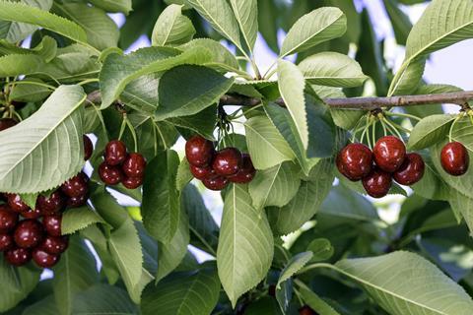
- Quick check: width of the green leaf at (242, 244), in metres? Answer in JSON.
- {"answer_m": 0.037}
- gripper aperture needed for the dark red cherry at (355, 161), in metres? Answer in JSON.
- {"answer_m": 0.023}
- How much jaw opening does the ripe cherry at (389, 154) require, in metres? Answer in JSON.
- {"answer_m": 0.023}
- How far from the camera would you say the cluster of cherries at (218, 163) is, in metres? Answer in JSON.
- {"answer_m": 0.717}
